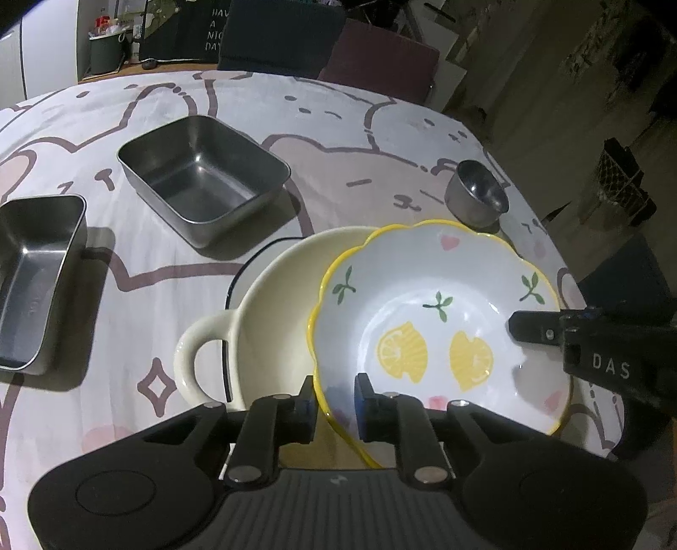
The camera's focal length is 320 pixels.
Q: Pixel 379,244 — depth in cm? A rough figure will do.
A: Its depth is about 18 cm.
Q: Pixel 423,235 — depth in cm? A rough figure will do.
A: Its depth is about 19 cm.
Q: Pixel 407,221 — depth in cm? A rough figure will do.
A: Its depth is about 33 cm.
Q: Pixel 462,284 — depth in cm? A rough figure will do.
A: Its depth is about 19 cm.
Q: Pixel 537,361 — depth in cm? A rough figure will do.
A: Its depth is about 16 cm.
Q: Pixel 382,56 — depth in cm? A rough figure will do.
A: Its depth is about 141 cm.
